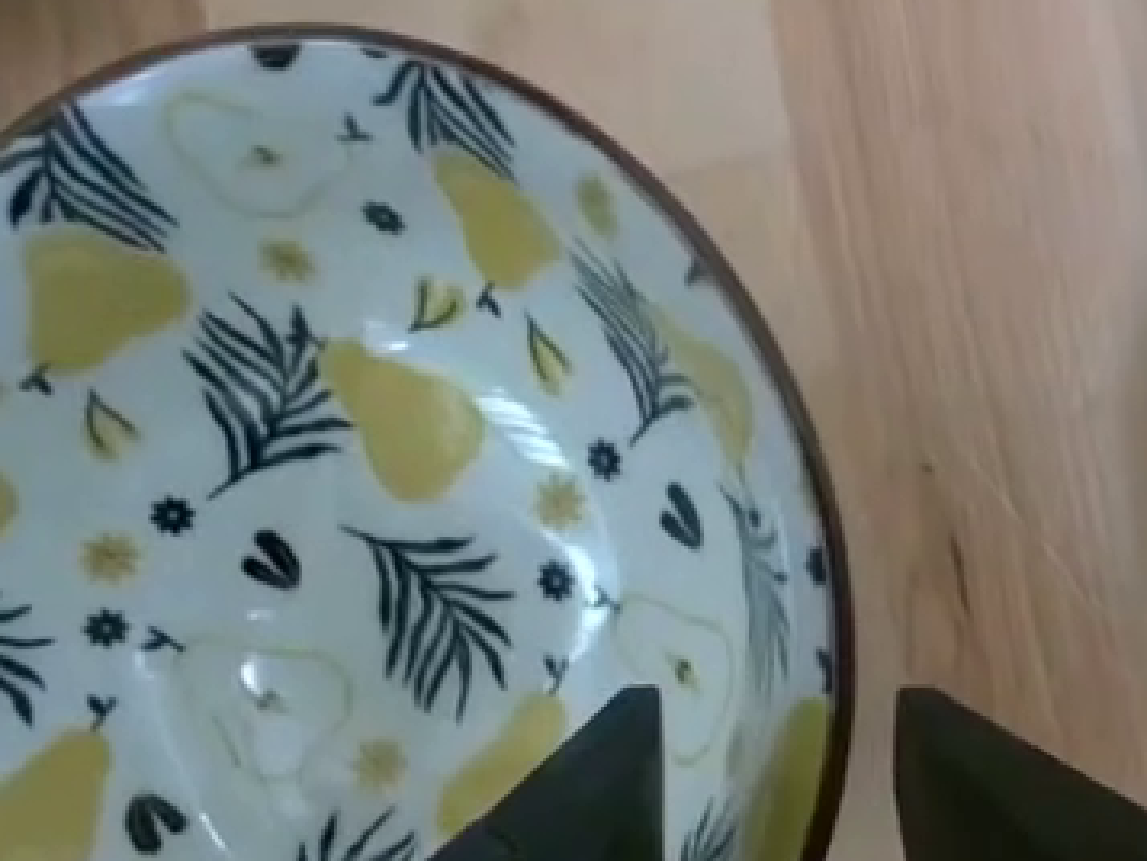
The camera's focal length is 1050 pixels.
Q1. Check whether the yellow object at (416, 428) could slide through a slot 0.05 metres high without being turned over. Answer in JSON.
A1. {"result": true}

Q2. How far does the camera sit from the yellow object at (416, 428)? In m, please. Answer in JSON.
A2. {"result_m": 0.140}

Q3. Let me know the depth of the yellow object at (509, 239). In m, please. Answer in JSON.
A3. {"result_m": 0.117}

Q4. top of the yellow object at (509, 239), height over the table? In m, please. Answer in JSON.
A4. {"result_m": 0.044}

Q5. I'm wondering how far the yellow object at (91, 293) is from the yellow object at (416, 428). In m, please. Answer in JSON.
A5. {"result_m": 0.041}

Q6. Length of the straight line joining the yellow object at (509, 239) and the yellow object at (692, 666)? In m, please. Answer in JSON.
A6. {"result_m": 0.054}

